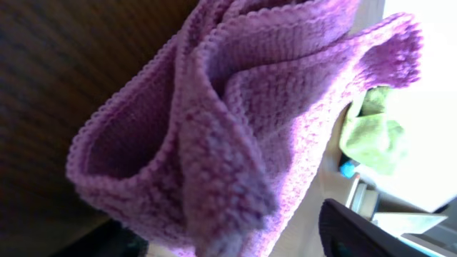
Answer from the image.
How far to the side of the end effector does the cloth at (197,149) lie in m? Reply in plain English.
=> Roughly 0.007 m to the left for the cloth at (197,149).
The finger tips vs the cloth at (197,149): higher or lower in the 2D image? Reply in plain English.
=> The finger tips are lower in the 2D image.
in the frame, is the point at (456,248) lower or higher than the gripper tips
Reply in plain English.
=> The point at (456,248) is lower in the frame.
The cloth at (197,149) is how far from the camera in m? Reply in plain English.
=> I'd say 0.055 m.
